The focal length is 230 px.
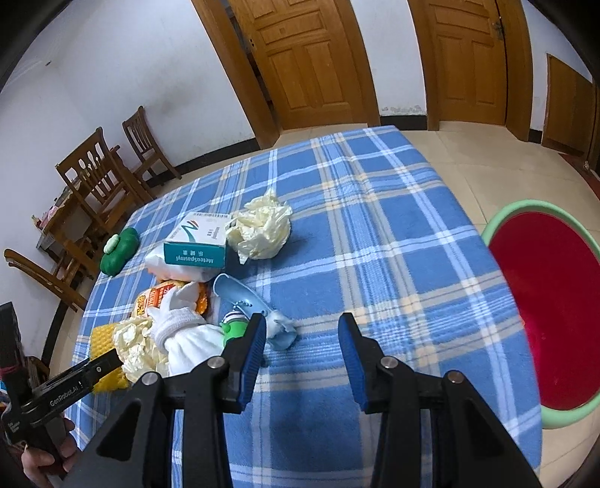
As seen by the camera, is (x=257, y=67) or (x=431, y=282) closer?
(x=431, y=282)

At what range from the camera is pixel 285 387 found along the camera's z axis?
13.1cm

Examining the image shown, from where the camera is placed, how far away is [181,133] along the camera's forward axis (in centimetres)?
169.0

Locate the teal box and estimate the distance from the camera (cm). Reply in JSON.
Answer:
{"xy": [197, 244], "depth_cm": 15.8}

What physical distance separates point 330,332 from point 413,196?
149 millimetres

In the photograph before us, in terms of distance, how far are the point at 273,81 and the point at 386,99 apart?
0.952 m

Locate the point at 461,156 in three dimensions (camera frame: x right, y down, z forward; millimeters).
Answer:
(982, -639, 1048)

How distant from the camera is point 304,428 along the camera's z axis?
0.111 metres

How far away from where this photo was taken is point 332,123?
5.554 ft

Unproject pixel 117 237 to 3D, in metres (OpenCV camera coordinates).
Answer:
(-0.309, -0.041, 0.299)

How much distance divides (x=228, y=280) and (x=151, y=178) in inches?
107.63

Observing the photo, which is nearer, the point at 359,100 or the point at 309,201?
the point at 309,201

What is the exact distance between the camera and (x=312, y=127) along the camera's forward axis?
1777 mm

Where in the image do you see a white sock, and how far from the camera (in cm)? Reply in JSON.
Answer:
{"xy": [184, 330], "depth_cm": 13.8}

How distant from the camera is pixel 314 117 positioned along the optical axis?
1.694m

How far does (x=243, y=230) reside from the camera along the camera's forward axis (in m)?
0.176

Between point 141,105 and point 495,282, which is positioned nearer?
point 495,282

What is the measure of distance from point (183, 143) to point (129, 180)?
79.2cm

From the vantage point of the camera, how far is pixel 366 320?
142 millimetres
